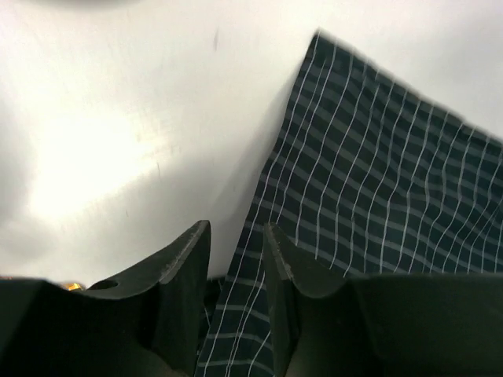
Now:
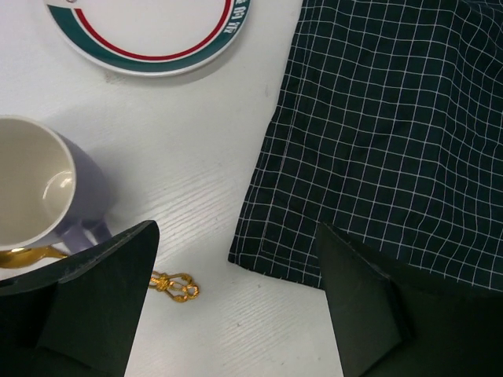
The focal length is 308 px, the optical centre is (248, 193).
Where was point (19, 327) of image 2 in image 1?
on the gripper
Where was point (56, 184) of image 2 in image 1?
out of view
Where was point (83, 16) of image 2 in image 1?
out of view
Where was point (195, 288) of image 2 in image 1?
hidden
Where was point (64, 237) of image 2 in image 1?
out of view
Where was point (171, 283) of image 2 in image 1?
hidden
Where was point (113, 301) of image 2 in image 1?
on the gripper
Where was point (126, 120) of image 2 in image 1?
out of view
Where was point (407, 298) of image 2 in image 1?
on the gripper
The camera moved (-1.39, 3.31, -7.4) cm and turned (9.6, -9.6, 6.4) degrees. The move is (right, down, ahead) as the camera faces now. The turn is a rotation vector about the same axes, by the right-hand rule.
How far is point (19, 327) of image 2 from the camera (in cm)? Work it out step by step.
Same point in image 1: it moves with the camera, so can't triangulate
Estimated depth ≈ 6.0 cm
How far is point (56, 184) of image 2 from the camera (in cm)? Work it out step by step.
Same point in image 1: out of view, so can't triangulate
Estimated depth ≈ 27.7 cm
